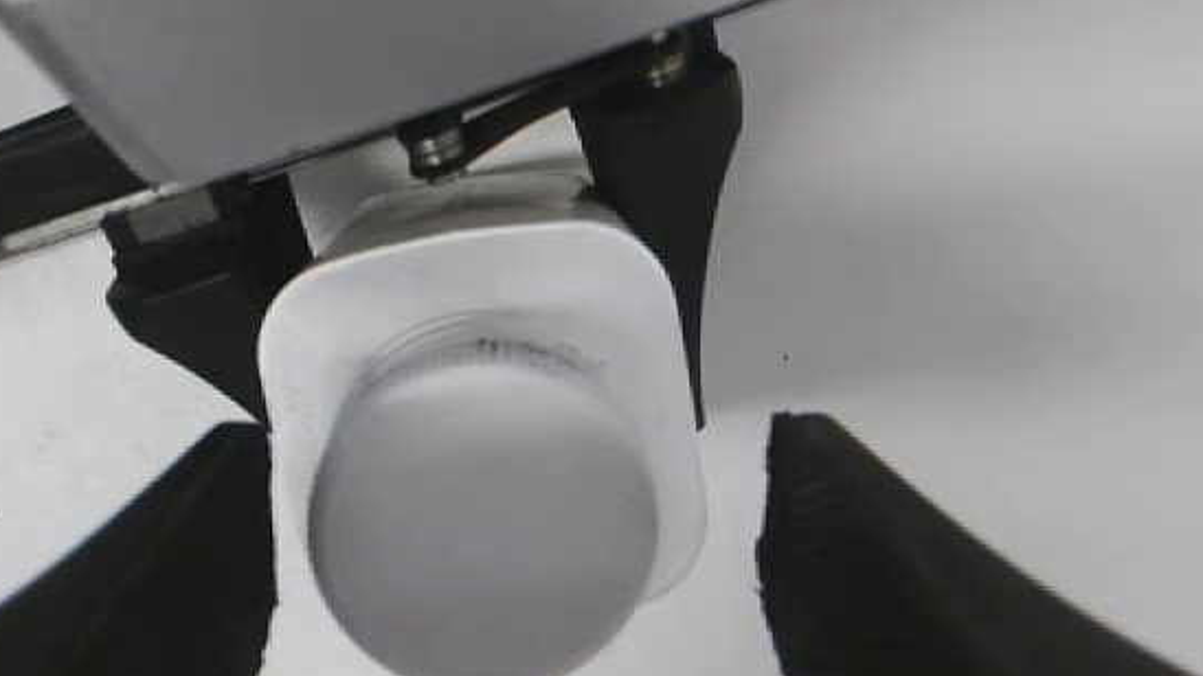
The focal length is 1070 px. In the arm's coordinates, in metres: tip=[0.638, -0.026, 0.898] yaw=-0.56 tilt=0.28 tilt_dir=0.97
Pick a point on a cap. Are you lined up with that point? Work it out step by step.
Cap: pixel (488, 547)
Spot straight below the gripper: (523, 501)
Offset right in the picture ~ -0.005 m
Offset up in the picture ~ -0.004 m
Picture right, in the arm's axes = (cos(yaw), sin(yaw)) = (cos(-0.56), sin(-0.56)) = (0.847, -0.531)
Picture up, in the arm's axes = (-sin(yaw), cos(yaw)) = (0.531, 0.847)
Move = offset right * picture right + offset up * picture up = -0.005 * (0.847, -0.531) + (-0.004) * (0.531, 0.847) = (-0.006, -0.001) m
Target = tip + move = (0.638, -0.026) + (-0.006, -0.001) = (0.632, -0.027) m
Distance to move = sqrt((-0.006)**2 + (-0.001)**2) = 0.006 m
Lined up (within 0.02 m)? 0.006 < 0.02, so yes
